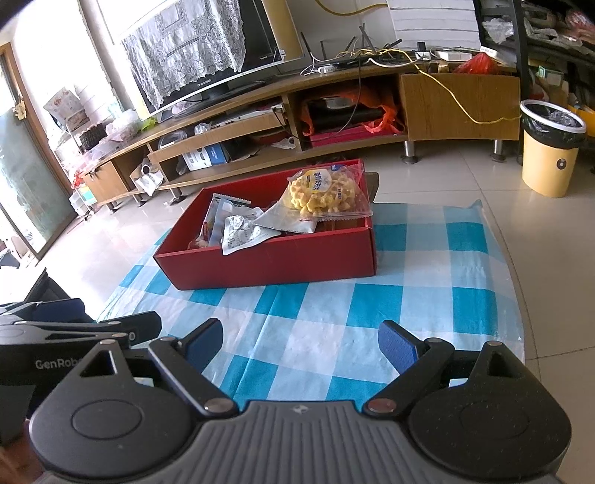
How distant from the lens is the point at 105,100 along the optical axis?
49.59 inches

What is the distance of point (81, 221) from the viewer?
1.902m

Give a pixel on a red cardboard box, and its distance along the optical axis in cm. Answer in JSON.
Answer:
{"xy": [283, 261], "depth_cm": 31.0}

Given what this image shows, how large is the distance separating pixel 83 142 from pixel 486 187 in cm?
222.8

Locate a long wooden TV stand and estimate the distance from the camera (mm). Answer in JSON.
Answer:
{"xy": [460, 107], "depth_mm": 642}

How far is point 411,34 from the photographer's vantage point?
793mm

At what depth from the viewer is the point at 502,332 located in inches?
8.46

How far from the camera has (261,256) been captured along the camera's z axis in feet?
1.019

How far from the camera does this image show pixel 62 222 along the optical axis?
199.4cm

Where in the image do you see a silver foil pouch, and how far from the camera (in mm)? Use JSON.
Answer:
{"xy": [242, 231], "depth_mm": 311}

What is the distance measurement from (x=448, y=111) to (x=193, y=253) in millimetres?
852

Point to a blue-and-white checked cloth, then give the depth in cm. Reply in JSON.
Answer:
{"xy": [335, 317], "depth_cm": 28.7}

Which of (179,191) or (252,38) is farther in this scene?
(179,191)

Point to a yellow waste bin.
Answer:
(549,149)

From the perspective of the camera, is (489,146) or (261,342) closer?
(261,342)

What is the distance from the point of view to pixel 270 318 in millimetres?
306

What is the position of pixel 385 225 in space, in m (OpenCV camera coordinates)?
(0.120, -0.047, 0.372)

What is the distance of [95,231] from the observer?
1.551 meters

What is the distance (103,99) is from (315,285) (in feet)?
6.357

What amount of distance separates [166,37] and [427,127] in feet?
3.795

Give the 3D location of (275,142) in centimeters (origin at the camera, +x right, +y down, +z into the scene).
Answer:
(-10.5, -51.1, 113.9)

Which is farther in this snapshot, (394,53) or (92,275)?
(92,275)
